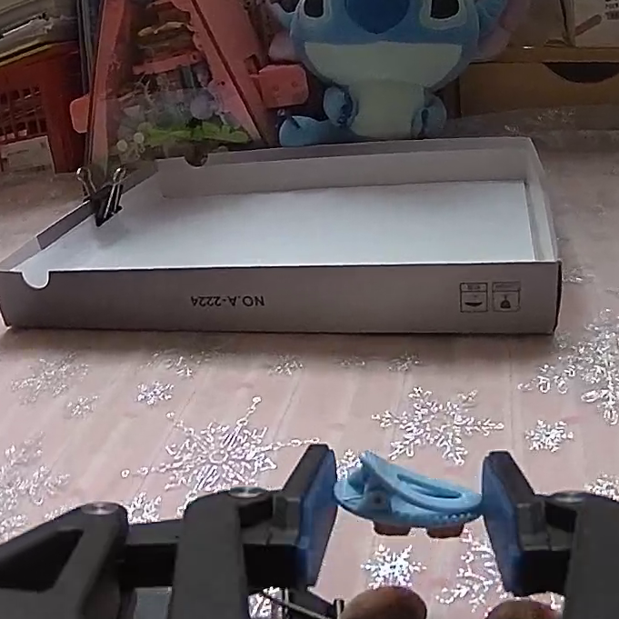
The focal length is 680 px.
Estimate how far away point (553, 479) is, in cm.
22.1
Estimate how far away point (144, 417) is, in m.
0.263
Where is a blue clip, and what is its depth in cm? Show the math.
Location: (407, 495)
Edges: (397, 526), (416, 473)
Size in pixels = √((416 − 397)² + (526 − 473)²) = 56 px
Real size ≈ 1.2 cm
Distance from the camera = focal length × real size / size in pixels = 680 × 1.2 / 56 = 14.6 cm
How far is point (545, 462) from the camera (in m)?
0.229
